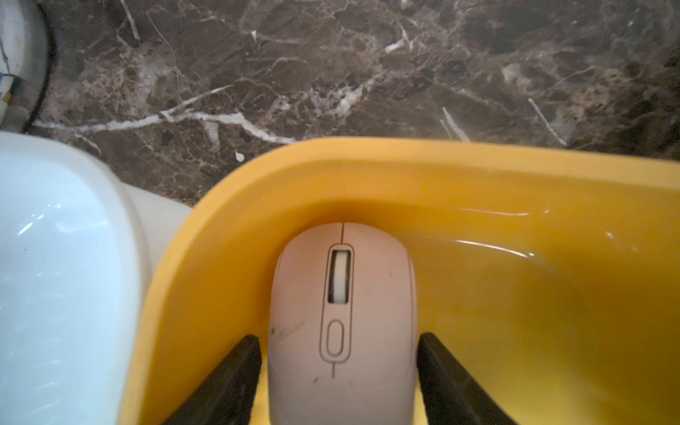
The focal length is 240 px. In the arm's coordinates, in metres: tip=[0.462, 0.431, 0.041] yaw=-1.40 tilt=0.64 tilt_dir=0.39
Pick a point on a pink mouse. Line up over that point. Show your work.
Pink mouse: pixel (341, 316)
Going straight down, the gripper lands at: (339, 347)
Error right in the picture ≈ 0.004 m
Error up in the picture ≈ 0.015 m
Picture right, in the arm's axes = (cos(yaw), sin(yaw)) = (cos(-1.40), sin(-1.40)) = (0.170, -0.985)
Picture up, in the arm's axes = (-sin(yaw), cos(yaw)) = (0.985, 0.170)
Move = error right × picture right + error up × picture up = 0.004 × (0.170, -0.985) + 0.015 × (0.985, 0.170) = (0.015, -0.001) m
Goal = tip + move = (0.462, 0.431) + (0.015, -0.001) = (0.477, 0.430) m
Distance to move = √(0.015² + (-0.001)²) = 0.015 m
Lined up before the move (within 0.02 m)? 0.015 < 0.02, so yes
